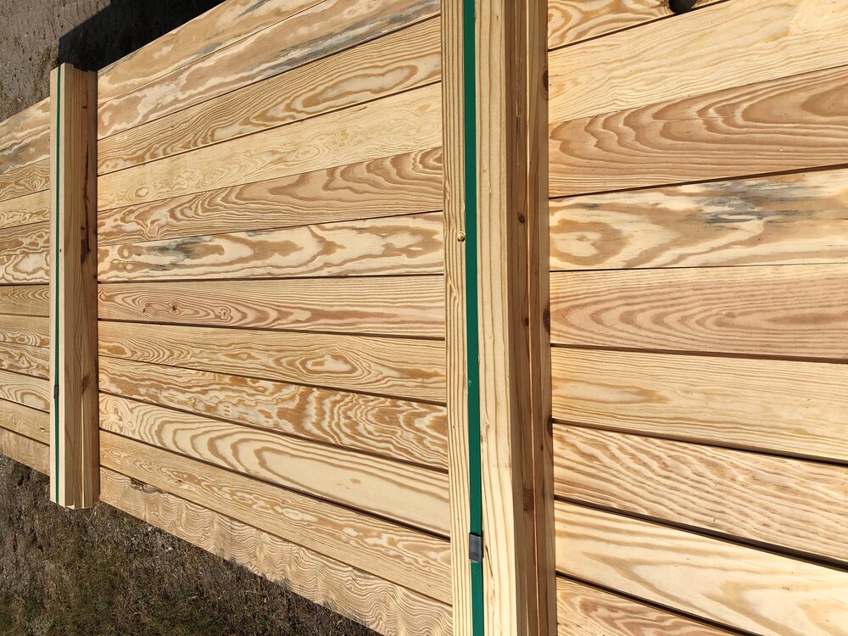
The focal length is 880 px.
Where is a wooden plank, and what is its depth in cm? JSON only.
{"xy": [74, 287], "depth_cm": 223.7}
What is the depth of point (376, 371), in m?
1.68
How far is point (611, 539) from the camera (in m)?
1.44
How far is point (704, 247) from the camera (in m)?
1.34
